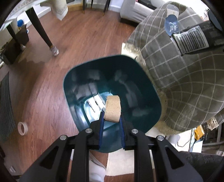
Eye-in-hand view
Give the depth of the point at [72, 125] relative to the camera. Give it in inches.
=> 16 inches
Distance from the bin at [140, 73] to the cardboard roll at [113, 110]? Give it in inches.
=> 7 inches
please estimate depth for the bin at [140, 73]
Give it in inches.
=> 10 inches
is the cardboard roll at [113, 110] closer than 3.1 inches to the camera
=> no
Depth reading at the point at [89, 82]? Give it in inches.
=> 12 inches
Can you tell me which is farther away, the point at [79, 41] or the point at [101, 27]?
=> the point at [101, 27]
